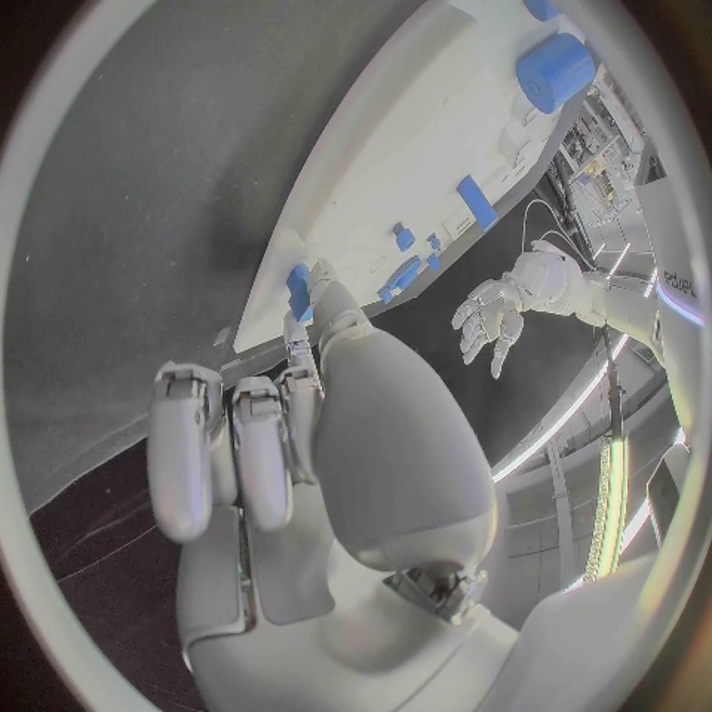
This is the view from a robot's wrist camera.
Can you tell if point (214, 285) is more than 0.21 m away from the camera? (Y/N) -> N.
